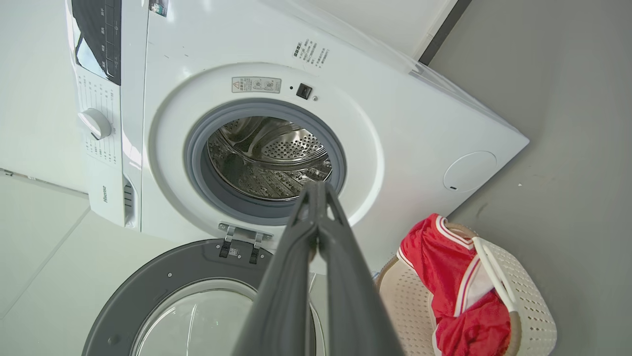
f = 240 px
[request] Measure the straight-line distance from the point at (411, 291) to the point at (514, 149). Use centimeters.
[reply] 40.3
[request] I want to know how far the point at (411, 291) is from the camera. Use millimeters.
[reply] 608
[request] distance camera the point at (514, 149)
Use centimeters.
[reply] 49.3
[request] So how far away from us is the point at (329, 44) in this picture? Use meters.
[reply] 0.359
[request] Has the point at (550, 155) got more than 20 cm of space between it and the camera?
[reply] yes
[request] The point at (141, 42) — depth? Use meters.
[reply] 0.355
